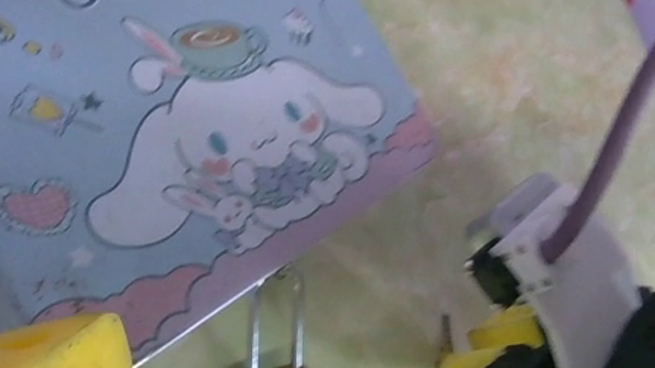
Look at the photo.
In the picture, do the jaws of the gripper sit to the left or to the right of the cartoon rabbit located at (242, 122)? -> right
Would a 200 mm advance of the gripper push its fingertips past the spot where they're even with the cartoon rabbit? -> yes
